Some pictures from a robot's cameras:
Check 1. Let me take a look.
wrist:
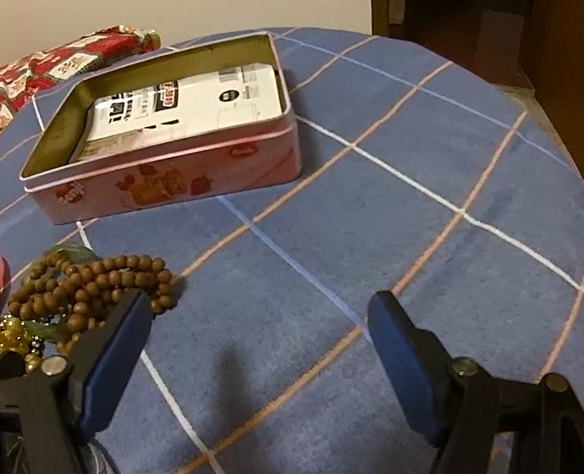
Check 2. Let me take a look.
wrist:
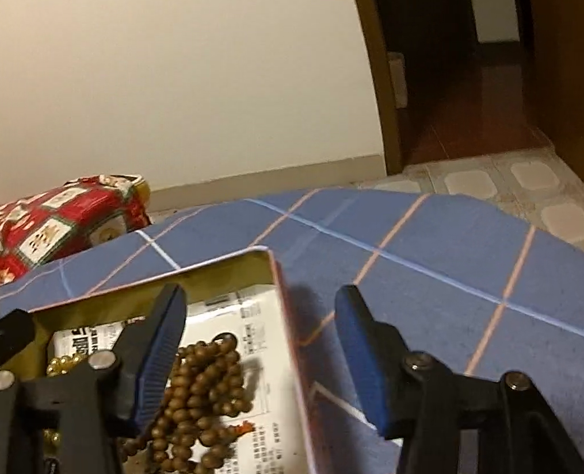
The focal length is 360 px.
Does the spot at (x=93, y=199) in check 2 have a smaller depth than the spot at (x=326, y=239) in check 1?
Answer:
no
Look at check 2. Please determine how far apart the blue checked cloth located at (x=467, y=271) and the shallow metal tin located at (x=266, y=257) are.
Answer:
12.1 centimetres
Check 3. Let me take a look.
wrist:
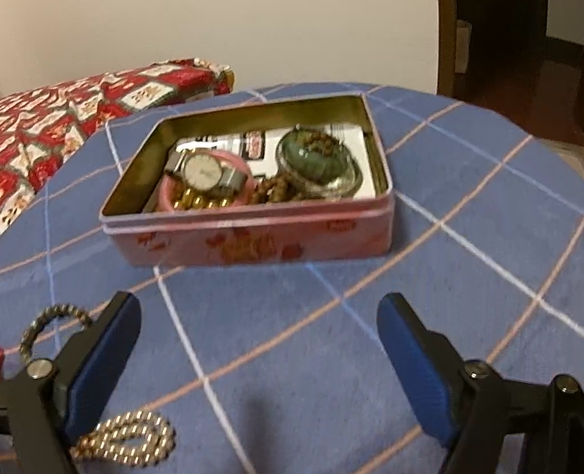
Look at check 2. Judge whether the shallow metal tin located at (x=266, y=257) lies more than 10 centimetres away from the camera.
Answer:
yes
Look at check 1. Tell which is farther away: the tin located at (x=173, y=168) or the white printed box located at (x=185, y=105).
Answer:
the white printed box
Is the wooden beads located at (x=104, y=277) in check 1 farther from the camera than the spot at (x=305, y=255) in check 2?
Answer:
no
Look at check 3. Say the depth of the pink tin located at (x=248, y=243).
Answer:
21.8 centimetres
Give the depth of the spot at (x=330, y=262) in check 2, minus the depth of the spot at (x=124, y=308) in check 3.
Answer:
13.8 centimetres
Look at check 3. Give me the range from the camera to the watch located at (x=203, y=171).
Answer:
25.5 centimetres
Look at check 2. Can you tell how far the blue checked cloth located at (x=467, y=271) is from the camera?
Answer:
19.2 centimetres
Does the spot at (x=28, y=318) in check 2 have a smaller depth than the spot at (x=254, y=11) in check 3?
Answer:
yes
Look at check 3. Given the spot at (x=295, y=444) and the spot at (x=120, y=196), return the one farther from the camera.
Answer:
the spot at (x=120, y=196)
